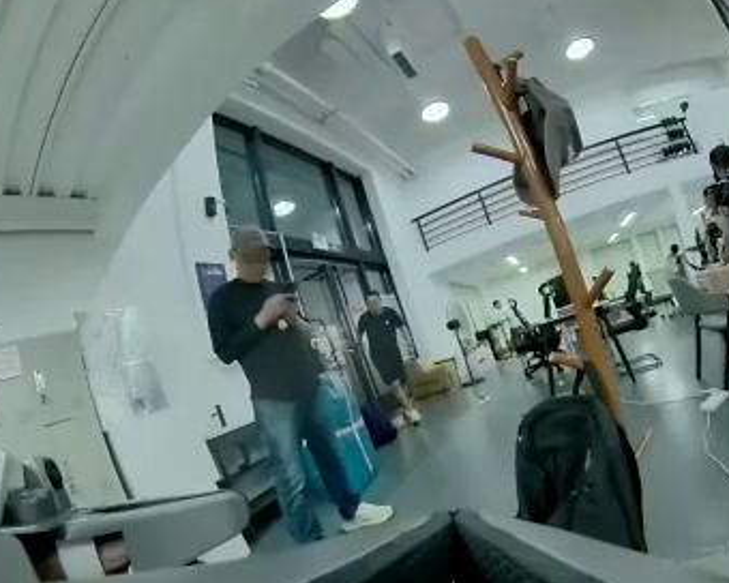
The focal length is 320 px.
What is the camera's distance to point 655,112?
170.80 inches

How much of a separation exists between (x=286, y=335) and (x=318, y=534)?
0.991 m

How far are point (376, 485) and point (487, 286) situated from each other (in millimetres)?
5002

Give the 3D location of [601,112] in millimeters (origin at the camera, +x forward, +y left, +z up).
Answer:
(4854, -4209, 3675)

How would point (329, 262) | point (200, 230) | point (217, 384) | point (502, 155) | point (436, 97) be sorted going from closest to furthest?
1. point (502, 155)
2. point (217, 384)
3. point (200, 230)
4. point (329, 262)
5. point (436, 97)

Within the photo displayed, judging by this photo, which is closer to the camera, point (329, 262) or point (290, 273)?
point (290, 273)

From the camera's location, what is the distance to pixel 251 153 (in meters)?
4.466

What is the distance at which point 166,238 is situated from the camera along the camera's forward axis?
8.910 ft

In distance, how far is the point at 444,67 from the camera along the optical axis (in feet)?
15.805

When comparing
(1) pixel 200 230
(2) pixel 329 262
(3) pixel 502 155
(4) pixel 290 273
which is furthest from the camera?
(2) pixel 329 262

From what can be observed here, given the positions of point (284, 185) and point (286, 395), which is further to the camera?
point (284, 185)

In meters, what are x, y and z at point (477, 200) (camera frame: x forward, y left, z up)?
(6.190, -2.162, 1.883)

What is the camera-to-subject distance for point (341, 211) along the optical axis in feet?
18.306

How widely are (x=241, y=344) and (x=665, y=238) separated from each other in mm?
6552

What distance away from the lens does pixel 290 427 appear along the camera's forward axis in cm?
141.1

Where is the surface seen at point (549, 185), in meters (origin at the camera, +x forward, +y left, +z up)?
(0.492, -0.306, 0.195)

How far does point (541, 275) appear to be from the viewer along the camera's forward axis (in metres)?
5.617

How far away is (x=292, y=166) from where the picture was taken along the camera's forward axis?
5.071 metres

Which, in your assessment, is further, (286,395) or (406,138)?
(406,138)

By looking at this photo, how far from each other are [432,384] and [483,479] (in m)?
3.188

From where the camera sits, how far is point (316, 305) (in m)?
4.302

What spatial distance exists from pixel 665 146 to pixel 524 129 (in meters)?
6.785

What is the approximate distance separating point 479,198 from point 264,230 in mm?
4109
